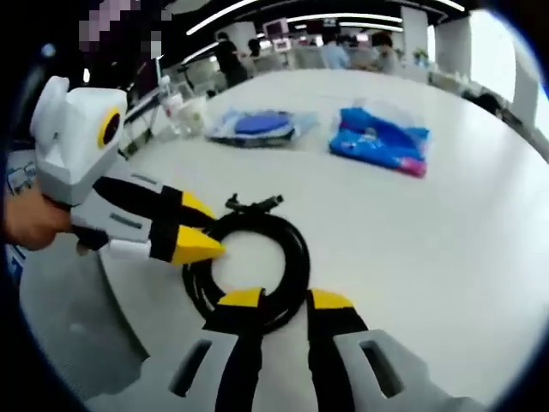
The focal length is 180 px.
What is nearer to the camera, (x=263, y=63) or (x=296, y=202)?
(x=296, y=202)

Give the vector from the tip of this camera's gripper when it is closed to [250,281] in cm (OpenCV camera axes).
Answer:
(-3.7, 0.3, 1.0)

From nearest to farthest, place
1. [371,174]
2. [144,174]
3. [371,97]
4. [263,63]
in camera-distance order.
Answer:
[144,174], [371,174], [371,97], [263,63]

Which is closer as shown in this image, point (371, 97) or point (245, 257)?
point (245, 257)

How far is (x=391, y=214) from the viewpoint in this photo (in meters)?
0.152

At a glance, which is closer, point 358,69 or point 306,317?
point 306,317

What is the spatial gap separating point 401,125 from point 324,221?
177mm

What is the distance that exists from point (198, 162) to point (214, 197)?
0.368ft

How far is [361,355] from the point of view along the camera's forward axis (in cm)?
4.4

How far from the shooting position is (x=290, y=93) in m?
0.462

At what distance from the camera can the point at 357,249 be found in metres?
0.138

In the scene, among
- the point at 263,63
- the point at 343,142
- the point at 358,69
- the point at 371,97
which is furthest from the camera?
the point at 263,63

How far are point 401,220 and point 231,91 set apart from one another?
0.848 meters

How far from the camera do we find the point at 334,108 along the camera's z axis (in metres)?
0.330

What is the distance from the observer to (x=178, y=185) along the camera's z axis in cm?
24.8

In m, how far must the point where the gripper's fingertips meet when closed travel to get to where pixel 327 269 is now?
0.025

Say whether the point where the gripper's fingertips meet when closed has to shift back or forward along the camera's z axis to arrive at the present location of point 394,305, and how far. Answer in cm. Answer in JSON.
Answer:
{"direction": "back", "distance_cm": 2.6}

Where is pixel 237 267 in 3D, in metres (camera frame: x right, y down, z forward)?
(-0.039, 0.050, 0.147)

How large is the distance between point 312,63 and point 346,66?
396mm

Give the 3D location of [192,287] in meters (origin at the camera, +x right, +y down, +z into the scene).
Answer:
(-0.080, 0.069, 0.135)

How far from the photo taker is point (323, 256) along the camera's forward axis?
0.141 meters

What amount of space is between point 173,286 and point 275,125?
0.271m

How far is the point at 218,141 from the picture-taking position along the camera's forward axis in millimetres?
318

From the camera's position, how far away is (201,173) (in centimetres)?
25.3

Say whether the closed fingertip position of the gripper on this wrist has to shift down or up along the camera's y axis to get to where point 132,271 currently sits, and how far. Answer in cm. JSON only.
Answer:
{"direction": "down", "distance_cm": 2.3}

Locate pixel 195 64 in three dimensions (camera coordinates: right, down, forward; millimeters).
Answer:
(-2260, -3705, 3146)

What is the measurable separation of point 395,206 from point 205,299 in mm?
196
